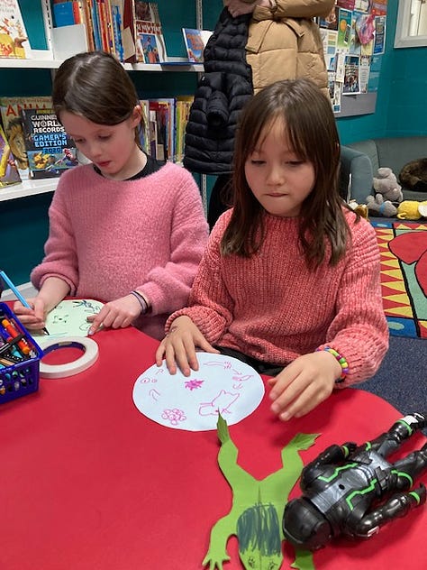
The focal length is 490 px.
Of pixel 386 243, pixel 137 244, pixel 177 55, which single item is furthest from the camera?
pixel 386 243

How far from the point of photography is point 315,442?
0.59 meters

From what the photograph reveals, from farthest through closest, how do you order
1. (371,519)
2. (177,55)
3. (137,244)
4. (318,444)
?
(177,55)
(137,244)
(318,444)
(371,519)

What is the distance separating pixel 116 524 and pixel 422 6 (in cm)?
539

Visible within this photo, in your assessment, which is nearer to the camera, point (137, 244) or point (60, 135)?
point (137, 244)

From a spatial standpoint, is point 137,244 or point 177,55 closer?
point 137,244

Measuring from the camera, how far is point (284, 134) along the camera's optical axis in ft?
2.56

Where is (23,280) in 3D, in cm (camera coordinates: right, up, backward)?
(-83, 2, -215)

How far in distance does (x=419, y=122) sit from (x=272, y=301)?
4485mm

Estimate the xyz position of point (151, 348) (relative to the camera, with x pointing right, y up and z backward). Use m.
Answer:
(-0.10, -0.11, -0.83)

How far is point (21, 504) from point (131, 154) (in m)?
0.79

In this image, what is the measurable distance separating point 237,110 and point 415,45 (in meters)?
3.39

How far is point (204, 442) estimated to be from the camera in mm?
599

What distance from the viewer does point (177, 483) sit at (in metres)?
0.53

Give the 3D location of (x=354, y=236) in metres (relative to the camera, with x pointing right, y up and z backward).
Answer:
(0.24, 0.08, -0.85)

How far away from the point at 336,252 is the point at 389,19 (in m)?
4.60

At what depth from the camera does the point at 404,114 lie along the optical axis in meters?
4.77

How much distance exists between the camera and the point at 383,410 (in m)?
0.65

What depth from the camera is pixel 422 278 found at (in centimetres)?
264

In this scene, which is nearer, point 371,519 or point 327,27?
point 371,519

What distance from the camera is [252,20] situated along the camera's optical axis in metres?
2.03

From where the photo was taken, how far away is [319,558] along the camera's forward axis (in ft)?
1.47

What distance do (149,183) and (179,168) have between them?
0.31ft
